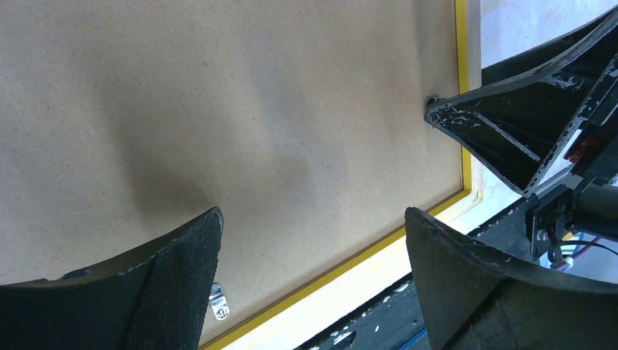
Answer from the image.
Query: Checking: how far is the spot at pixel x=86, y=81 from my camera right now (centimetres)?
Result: About 12.5 centimetres.
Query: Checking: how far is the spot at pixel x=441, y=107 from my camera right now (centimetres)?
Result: About 20.3 centimetres.
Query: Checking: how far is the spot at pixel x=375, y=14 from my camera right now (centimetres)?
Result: About 18.6 centimetres.
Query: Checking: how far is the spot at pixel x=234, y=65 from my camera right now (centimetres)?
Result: About 15.3 centimetres.
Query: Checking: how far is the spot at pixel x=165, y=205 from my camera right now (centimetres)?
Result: About 14.9 centimetres.
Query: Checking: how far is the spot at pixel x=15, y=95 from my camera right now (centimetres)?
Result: About 11.5 centimetres.
